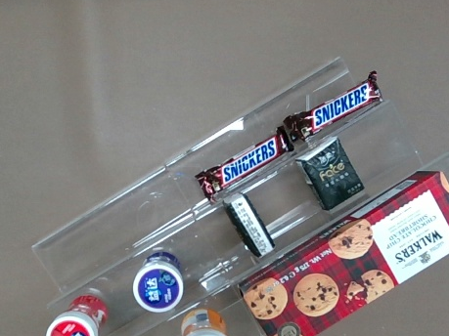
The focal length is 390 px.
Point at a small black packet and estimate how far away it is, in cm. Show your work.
Pixel: (332, 178)
Edge pixels: (316, 147), (344, 200)
Apparent size = sqrt((344 - 316)^2 + (200 - 147)^2) = 60 px
Physical size: about 7.1 cm
Distance from the camera = focal length * physical size / apparent size = 390 * 7.1 / 60 = 46.1 cm
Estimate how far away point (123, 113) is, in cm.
55.6
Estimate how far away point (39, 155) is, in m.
0.559
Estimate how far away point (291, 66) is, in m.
0.551
